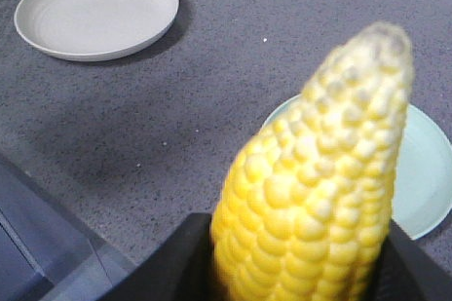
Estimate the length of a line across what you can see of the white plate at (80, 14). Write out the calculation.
Physical size ≈ 19.6 cm
Endpoints: (14, 14), (176, 14)
Size in the image = 176 - 14 = 162 px
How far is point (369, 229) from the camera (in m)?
0.097
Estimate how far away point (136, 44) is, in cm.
57.1
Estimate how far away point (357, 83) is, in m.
0.087
